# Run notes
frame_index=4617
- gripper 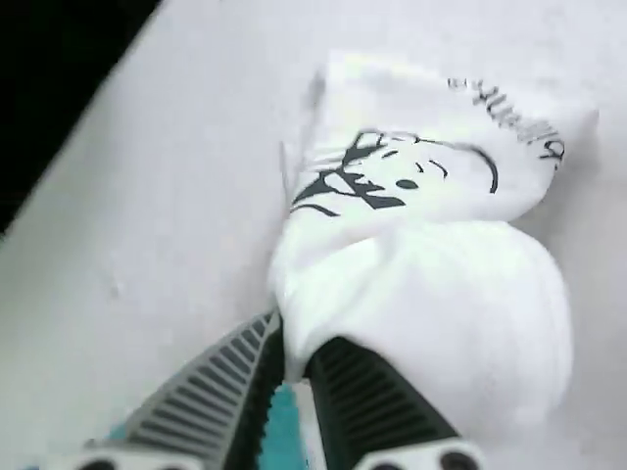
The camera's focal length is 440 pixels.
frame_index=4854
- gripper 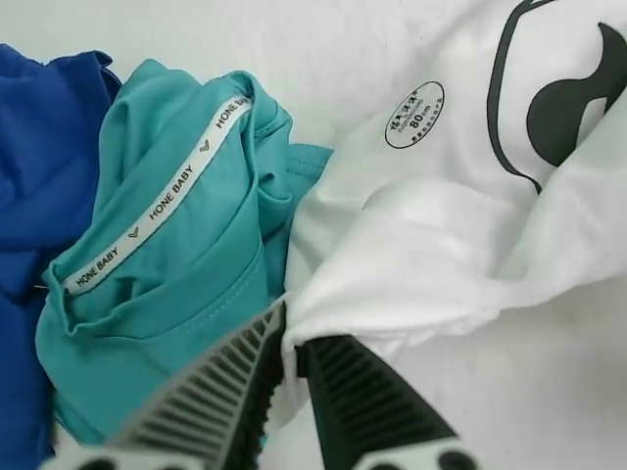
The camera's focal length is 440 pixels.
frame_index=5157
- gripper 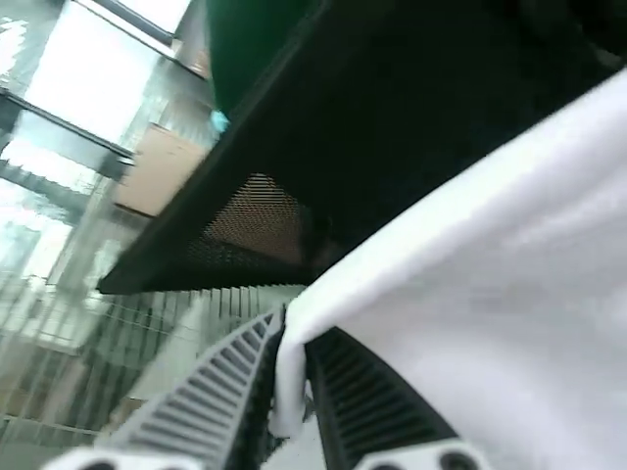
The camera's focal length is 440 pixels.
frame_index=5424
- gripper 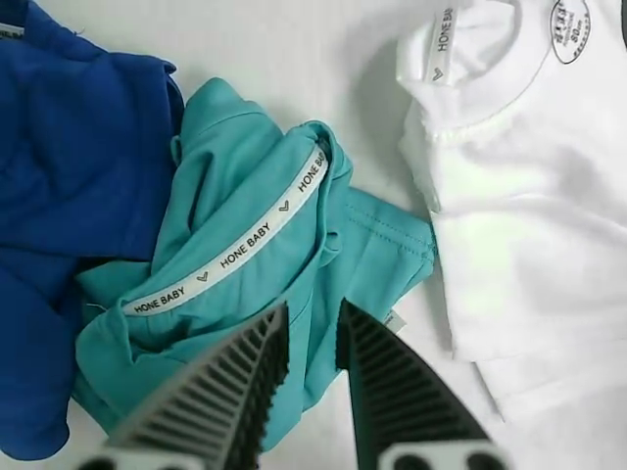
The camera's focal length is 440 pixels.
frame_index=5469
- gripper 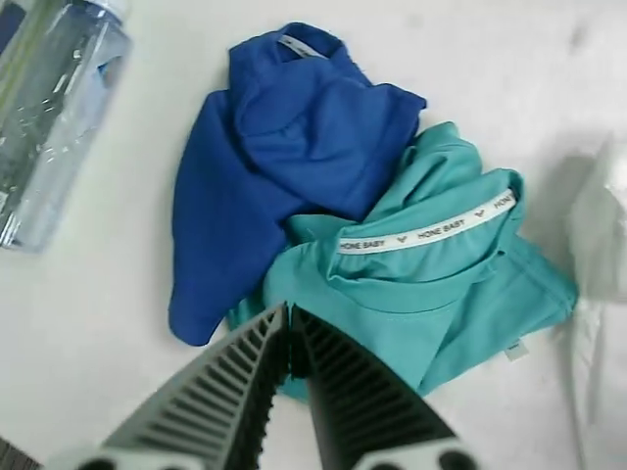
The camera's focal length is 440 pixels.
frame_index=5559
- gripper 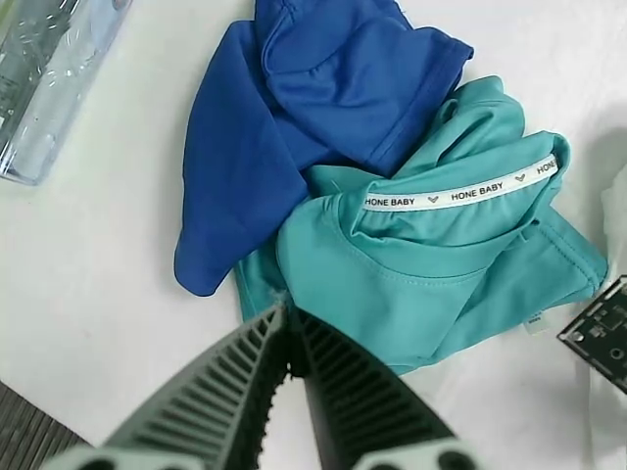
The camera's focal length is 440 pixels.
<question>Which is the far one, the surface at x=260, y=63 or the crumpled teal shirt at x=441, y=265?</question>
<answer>The surface at x=260, y=63 is the more distant one.</answer>
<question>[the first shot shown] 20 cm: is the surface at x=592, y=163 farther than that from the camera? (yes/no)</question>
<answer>Yes.</answer>
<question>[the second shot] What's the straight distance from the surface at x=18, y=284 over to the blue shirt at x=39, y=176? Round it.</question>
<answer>About 6 cm apart.</answer>
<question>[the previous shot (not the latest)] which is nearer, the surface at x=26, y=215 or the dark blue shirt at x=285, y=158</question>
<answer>The dark blue shirt at x=285, y=158 is nearer the lens.</answer>
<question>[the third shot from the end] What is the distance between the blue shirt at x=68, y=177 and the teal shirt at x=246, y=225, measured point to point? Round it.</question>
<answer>Approximately 10 cm.</answer>
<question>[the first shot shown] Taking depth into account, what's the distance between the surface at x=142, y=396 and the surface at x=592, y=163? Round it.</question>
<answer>Just about 37 cm.</answer>
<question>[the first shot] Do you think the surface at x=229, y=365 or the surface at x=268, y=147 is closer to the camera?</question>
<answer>Pretty sure it's the surface at x=229, y=365.</answer>
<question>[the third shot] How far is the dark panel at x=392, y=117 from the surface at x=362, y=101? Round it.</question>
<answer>It comes to 4 cm.</answer>
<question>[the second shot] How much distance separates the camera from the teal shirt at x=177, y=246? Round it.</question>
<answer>Estimated at 19 cm.</answer>
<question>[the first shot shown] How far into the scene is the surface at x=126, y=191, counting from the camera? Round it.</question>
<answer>Estimated at 40 cm.</answer>
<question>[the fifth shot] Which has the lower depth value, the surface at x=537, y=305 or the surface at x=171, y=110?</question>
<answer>Pretty sure it's the surface at x=537, y=305.</answer>
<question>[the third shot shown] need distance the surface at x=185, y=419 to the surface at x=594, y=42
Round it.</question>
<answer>My estimate is 43 cm.</answer>
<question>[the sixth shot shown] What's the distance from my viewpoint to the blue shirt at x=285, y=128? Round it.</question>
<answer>28 cm or so.</answer>
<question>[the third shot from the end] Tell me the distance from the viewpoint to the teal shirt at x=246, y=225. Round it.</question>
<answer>About 20 cm from the camera.</answer>
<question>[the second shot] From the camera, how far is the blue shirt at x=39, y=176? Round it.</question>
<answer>Close to 23 cm.</answer>
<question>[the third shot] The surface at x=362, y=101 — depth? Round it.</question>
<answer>About 30 cm from the camera.</answer>
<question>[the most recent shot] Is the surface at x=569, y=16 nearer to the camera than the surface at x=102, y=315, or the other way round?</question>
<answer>The surface at x=569, y=16 is closer.</answer>
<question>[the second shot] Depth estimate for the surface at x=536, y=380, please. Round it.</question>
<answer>The surface at x=536, y=380 sits about 20 cm away.</answer>
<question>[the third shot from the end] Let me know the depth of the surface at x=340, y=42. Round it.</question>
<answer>It's roughly 23 cm from the lens.</answer>
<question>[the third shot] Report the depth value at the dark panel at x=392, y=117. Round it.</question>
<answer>The depth is 33 cm.</answer>
